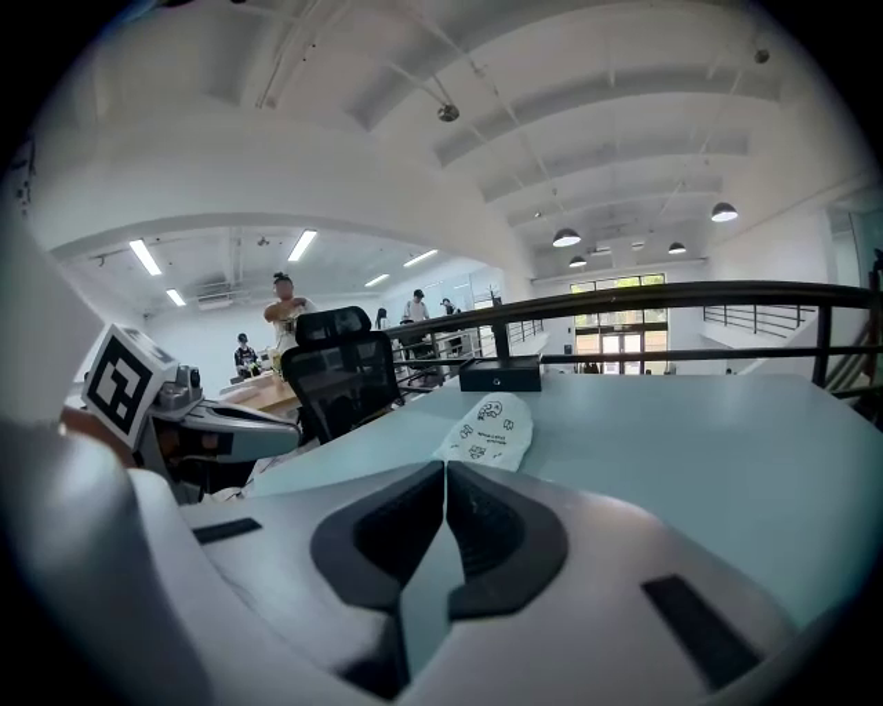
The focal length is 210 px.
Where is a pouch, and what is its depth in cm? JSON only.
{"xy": [490, 429], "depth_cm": 36.5}
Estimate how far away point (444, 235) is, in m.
3.012
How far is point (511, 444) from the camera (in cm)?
32.6
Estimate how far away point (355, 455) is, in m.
0.390
